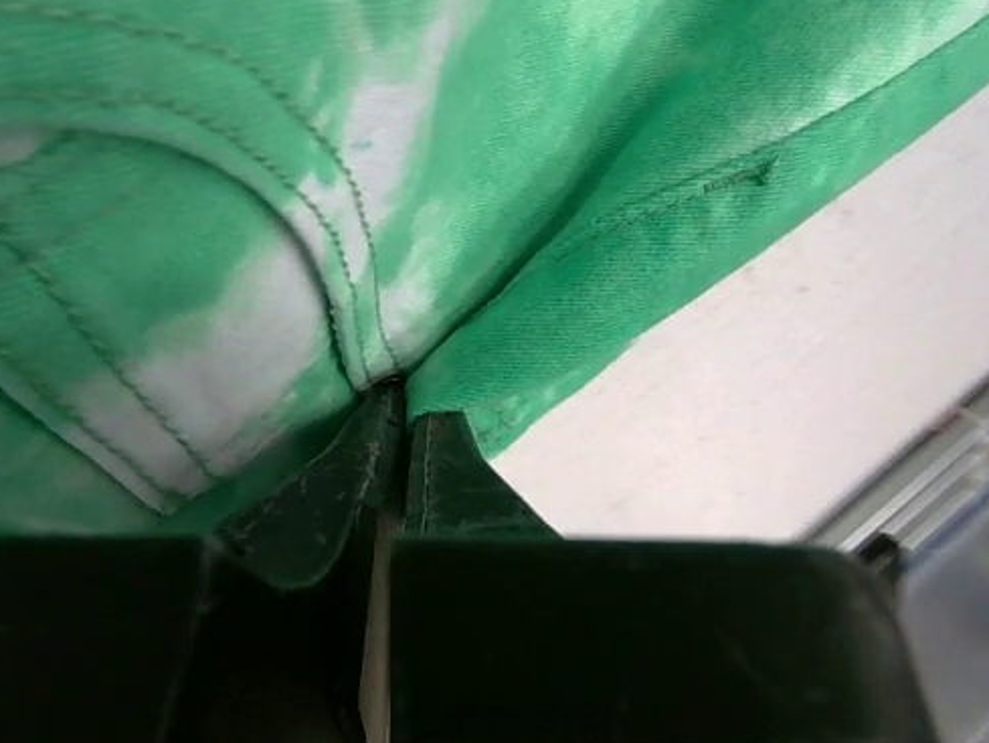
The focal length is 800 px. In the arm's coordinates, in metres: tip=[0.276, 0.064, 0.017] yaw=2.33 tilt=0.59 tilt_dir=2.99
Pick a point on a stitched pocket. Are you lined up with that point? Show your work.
Stitched pocket: pixel (51, 304)
Where the gripper would land: (395, 391)
Error right in the picture: about -0.055 m
Error up in the picture: about 0.035 m
Picture right, in the arm's axes = (cos(yaw), sin(yaw)) = (cos(2.33), sin(2.33)) = (-0.688, 0.725)
Picture up, in the arm's axes = (-sin(yaw), cos(yaw)) = (-0.725, -0.688)
Move = error right * picture right + error up * picture up = -0.055 * (-0.688, 0.725) + 0.035 * (-0.725, -0.688) = (0.012, -0.064) m
New position = tip + move = (0.276, 0.064) + (0.012, -0.064) = (0.288, 0.000) m
Length of the move = sqrt(0.012^2 + (-0.064)^2) = 0.065 m
Lined up (within 0.02 m)? 0.065 >= 0.02, so no
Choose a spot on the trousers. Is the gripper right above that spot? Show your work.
Trousers: pixel (114, 29)
Where the gripper would land: (395, 391)
Error right in the picture: about -0.039 m
Error up in the picture: about 0.072 m
Picture right, in the arm's axes = (cos(yaw), sin(yaw)) = (cos(2.33), sin(2.33)) = (-0.688, 0.725)
Picture up, in the arm's axes = (-sin(yaw), cos(yaw)) = (-0.725, -0.688)
Move = error right * picture right + error up * picture up = -0.039 * (-0.688, 0.725) + 0.072 * (-0.725, -0.688) = (-0.025, -0.078) m
New position = tip + move = (0.276, 0.064) + (-0.025, -0.078) = (0.251, -0.014) m
Length of the move = sqrt((-0.025)^2 + (-0.078)^2) = 0.082 m
Lined up (within 0.02 m)? 0.082 >= 0.02, so no
